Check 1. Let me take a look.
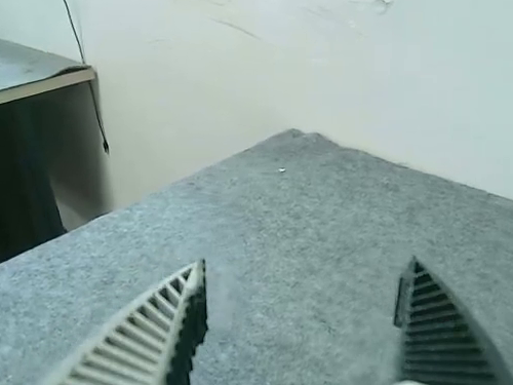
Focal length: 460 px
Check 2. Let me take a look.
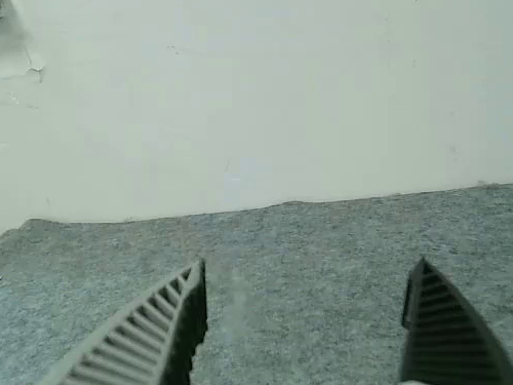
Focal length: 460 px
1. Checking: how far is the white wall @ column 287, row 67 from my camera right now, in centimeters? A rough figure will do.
44cm
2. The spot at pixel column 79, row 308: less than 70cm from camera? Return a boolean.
True
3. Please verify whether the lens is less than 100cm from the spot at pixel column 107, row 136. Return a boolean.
True
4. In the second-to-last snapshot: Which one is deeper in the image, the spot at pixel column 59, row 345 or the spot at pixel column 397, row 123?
The spot at pixel column 397, row 123
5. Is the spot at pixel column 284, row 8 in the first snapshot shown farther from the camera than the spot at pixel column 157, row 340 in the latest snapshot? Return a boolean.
True
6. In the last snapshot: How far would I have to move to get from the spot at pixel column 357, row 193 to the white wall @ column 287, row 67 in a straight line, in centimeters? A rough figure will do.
15cm
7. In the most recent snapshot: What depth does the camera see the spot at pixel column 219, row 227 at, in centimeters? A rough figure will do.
48cm
